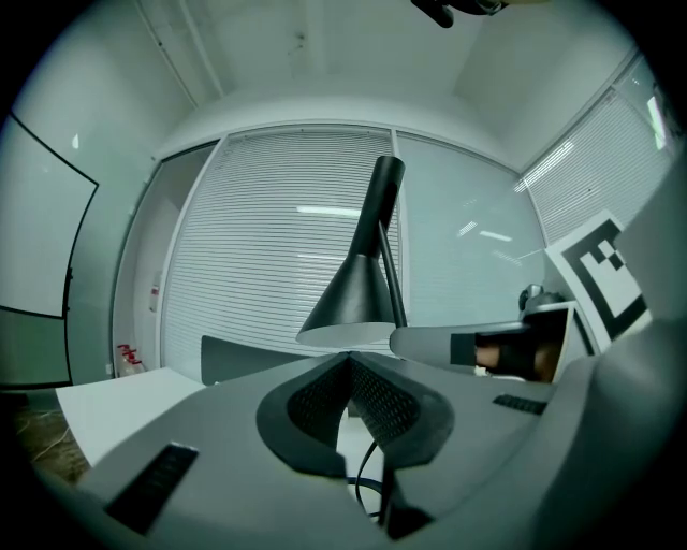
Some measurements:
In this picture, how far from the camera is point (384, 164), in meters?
0.208

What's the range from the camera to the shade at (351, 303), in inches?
7.0

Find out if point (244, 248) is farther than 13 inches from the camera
yes

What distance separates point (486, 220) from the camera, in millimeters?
756

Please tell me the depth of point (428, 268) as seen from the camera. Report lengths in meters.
0.690

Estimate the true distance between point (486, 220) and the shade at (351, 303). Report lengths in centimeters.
107.3

